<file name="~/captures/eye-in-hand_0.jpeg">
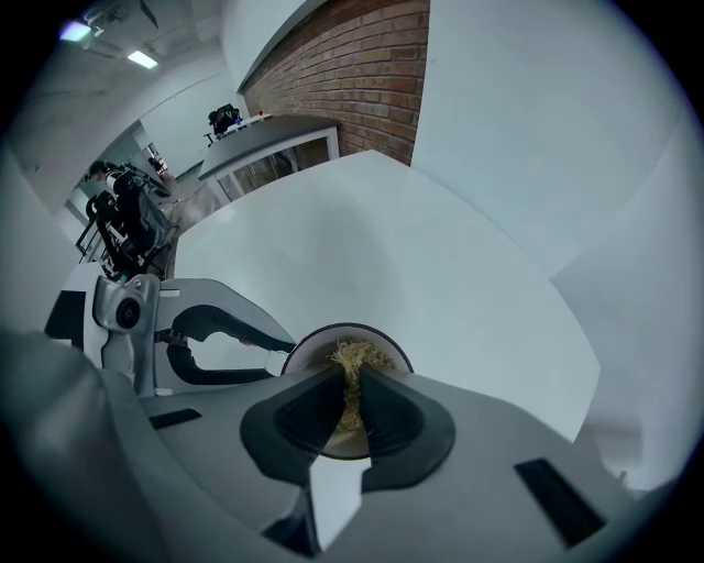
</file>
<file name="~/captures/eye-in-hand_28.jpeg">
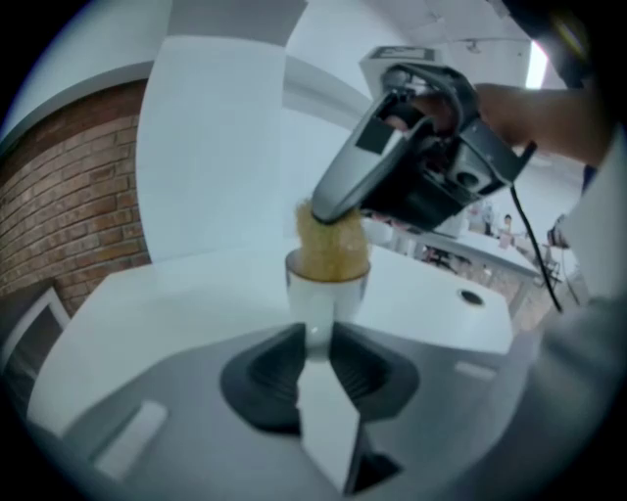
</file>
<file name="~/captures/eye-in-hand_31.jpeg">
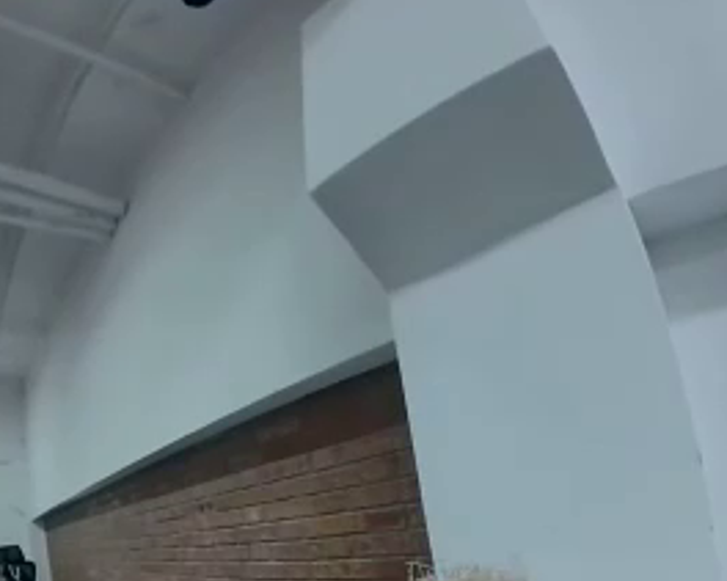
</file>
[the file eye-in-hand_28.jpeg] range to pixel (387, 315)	20.0 centimeters.
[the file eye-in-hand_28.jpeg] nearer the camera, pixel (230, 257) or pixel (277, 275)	Pixel (277, 275).
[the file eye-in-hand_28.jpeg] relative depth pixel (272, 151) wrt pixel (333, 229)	29.3 centimeters.
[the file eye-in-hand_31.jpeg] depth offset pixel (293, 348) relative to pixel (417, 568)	23.4 centimeters.
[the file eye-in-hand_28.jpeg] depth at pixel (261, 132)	35.8 centimeters.
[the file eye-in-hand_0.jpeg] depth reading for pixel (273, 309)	21.0 centimeters.
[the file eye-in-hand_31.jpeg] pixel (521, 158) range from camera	56.1 centimeters.
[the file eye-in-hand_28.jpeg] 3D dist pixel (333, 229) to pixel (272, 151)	43.6 centimeters.
